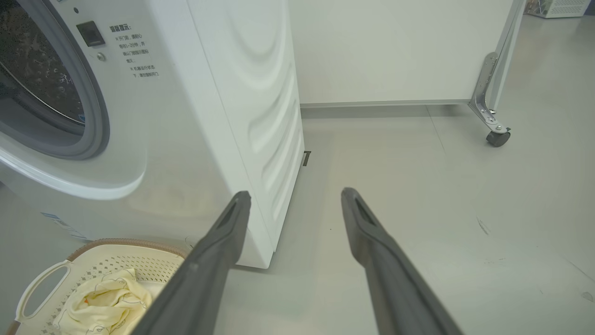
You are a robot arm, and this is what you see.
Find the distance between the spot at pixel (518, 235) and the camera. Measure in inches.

The distance from the camera to the spot at pixel (518, 235) is 19.5in.

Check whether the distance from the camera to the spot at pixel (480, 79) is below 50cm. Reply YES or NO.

NO

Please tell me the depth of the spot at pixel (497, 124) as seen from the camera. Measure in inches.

Relative to the camera, the spot at pixel (497, 124) sits at a depth of 27.6in.

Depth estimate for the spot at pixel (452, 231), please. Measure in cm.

In this image, the depth of the spot at pixel (452, 231) is roughly 52.3cm.

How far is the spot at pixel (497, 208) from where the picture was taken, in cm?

The estimated depth of the spot at pixel (497, 208) from the camera is 55.3cm.

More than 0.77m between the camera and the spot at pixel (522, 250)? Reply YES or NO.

NO

